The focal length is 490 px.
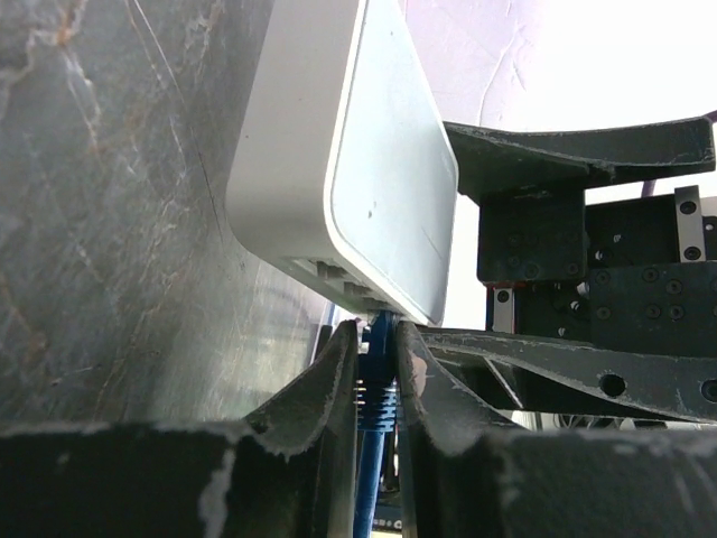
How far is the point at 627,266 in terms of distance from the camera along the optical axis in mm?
207

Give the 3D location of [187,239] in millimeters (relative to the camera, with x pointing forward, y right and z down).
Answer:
(104, -36, -6)

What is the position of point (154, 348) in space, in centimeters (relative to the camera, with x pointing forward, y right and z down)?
(9.5, -3.9, 1.5)

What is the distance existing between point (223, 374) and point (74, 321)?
0.272ft

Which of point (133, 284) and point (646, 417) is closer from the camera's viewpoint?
point (133, 284)

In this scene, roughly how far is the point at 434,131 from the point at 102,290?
10.6cm

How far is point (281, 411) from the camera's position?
0.268 ft

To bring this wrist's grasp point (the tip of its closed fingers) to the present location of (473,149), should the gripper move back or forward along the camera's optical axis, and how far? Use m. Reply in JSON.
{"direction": "forward", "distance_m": 0.039}

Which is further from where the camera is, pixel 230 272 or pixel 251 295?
pixel 251 295

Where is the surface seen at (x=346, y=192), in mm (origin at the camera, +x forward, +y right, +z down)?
(94, -2, -15)

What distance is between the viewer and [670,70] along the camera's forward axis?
17.76 inches

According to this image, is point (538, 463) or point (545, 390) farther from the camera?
point (545, 390)

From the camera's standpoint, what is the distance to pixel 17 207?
2.14 inches

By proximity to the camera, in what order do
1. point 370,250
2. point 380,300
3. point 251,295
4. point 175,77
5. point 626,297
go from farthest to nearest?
point 626,297, point 251,295, point 380,300, point 370,250, point 175,77

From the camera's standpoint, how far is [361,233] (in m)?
0.102

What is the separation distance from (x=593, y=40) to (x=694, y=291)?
1.171 feet

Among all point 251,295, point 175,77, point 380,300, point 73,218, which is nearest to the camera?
point 73,218

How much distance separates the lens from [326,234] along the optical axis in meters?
0.090

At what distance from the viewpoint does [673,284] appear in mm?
182

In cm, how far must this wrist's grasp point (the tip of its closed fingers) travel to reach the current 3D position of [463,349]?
3.1

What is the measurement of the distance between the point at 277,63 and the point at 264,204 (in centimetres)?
3.0

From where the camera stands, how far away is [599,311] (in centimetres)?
19.4

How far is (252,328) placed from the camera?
177 mm

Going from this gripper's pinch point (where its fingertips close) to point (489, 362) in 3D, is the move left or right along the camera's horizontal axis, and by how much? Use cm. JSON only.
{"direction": "right", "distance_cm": 4.1}

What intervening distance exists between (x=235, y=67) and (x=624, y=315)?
0.552ft

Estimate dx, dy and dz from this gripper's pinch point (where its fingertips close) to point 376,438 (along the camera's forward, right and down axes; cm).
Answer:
(-1.3, -0.1, 2.9)

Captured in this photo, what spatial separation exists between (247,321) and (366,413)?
0.056m
